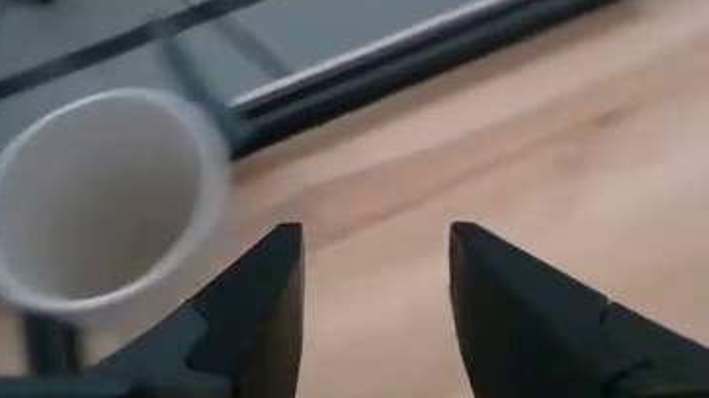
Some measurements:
Input: How deep is the white cup at <94, 201> relative to the fingertips, in the gripper's pointing direction? A rough figure will do.
Output: I'd say 13 cm.
Input: Determine if the white cup at <94, 201> is positioned left of the end effector. Return a boolean.
Output: True
